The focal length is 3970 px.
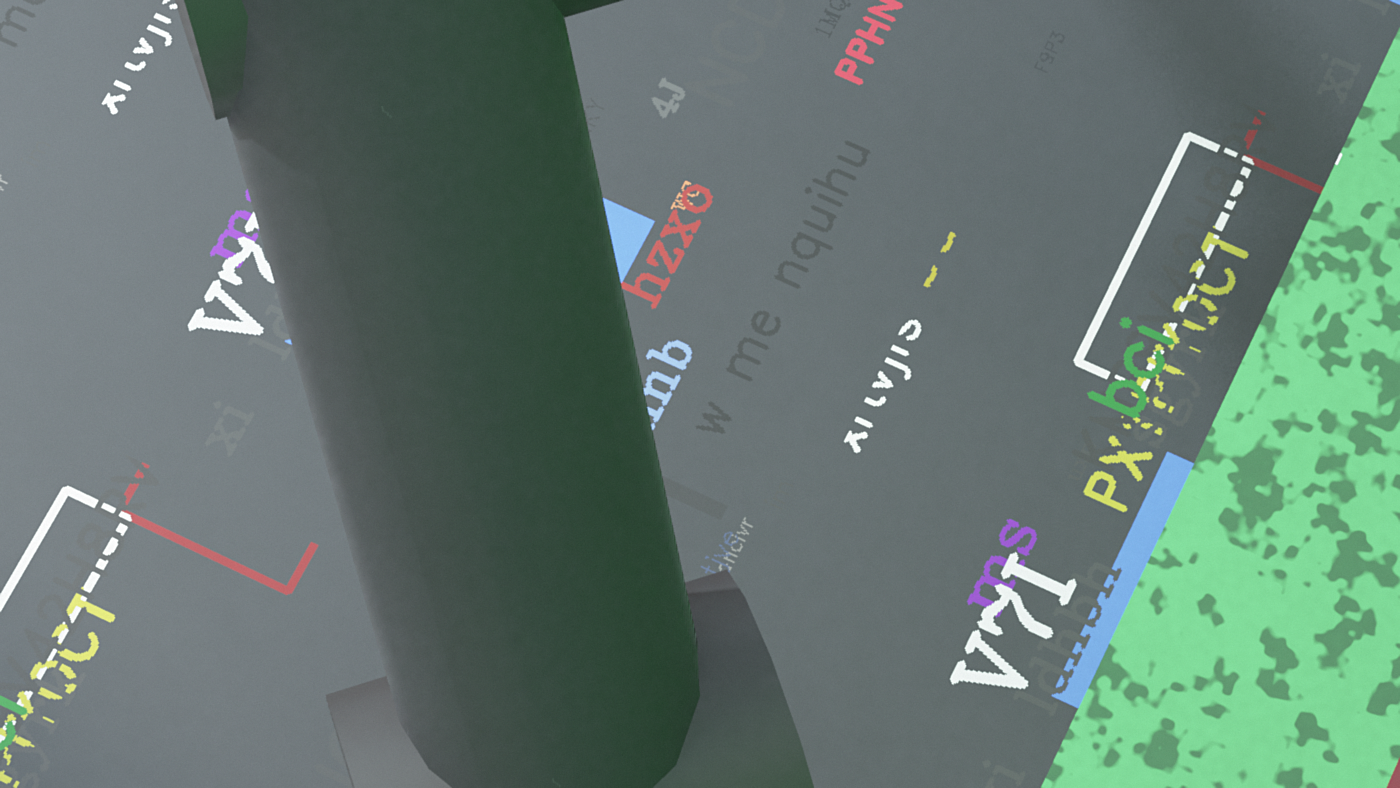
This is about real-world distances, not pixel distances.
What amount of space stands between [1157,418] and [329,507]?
0.156 metres

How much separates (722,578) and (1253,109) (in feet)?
0.752

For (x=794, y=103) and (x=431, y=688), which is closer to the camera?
(x=431, y=688)

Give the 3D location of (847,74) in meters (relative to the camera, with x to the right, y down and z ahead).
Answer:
(0.029, -0.062, 0.772)

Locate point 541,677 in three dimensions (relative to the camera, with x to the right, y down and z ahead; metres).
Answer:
(-0.021, 0.038, 0.537)

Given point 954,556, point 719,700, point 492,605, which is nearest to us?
point 492,605

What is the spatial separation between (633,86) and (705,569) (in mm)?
100

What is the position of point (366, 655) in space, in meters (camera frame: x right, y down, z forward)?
(-0.061, 0.048, 0.729)

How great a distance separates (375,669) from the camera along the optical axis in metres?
0.728

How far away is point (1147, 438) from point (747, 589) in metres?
0.081

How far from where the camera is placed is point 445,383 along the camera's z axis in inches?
19.78

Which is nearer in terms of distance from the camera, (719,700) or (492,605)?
(492,605)

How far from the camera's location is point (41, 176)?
30.06 inches

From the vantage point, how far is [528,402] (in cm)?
50.8

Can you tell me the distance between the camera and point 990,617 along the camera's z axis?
0.732 meters

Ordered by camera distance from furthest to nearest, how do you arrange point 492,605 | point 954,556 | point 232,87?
point 954,556, point 492,605, point 232,87

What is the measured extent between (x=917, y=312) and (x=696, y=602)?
18.8cm

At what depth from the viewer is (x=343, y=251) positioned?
0.491m

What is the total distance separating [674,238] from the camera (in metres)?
0.759

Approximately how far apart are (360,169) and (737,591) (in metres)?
0.120

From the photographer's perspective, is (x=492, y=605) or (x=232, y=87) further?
(x=492, y=605)

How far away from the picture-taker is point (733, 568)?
735 millimetres

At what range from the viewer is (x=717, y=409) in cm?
74.7
